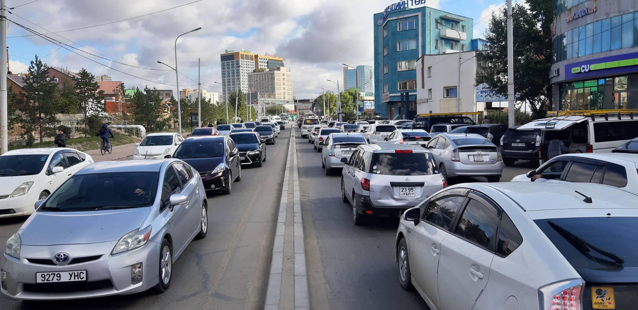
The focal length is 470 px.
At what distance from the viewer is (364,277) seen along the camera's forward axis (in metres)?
6.07

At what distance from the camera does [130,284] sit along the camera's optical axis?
4.98 metres

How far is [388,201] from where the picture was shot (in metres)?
8.29

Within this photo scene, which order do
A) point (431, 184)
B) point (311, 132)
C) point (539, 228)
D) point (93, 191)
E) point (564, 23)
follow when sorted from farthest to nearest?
point (311, 132), point (564, 23), point (431, 184), point (93, 191), point (539, 228)

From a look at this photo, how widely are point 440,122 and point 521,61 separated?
7.88 m

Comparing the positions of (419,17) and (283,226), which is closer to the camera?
(283,226)

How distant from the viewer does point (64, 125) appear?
33.8 m

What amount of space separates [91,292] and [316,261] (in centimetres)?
309

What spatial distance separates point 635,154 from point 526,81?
1036 inches

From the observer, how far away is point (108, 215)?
5.52m

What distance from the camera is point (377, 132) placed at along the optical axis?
29.6 metres

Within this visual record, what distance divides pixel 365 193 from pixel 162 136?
14.6m

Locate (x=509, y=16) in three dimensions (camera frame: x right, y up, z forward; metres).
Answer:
(8.67, 6.34, 21.56)

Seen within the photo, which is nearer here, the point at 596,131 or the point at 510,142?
the point at 596,131

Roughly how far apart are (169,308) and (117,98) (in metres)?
59.2

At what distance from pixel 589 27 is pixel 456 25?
1814 inches

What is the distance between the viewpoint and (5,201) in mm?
9281

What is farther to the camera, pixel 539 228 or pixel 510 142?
pixel 510 142

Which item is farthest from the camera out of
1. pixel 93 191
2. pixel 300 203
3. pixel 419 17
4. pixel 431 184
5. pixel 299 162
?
pixel 419 17

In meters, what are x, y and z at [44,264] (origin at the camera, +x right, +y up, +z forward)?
(-2.79, -1.11, 4.80)

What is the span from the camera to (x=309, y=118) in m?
56.2

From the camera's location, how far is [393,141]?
20.4 meters

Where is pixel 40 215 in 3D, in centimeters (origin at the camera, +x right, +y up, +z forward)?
(-331, -72, 562)
